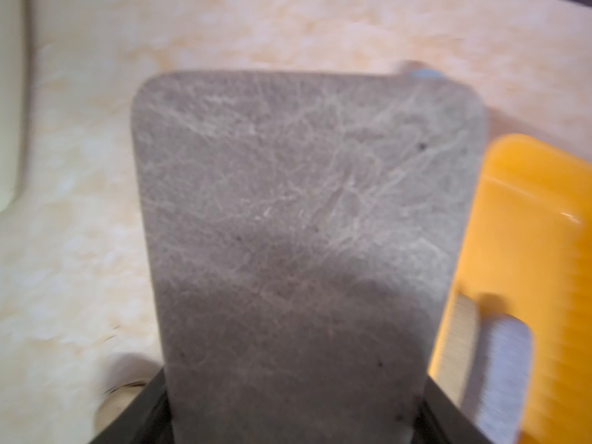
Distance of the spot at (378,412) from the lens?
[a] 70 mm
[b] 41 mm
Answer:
[a]
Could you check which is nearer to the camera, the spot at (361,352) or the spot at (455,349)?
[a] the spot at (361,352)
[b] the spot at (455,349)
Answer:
[a]
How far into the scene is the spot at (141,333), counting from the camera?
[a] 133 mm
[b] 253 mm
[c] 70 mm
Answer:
[b]
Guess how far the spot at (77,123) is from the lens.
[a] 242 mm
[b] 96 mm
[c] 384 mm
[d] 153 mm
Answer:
[a]
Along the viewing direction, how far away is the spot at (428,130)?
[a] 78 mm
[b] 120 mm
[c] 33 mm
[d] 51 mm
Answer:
[d]
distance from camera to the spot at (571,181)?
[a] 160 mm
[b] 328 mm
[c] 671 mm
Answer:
[b]
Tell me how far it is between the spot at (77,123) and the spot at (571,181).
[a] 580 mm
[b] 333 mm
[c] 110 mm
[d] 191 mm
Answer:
[a]
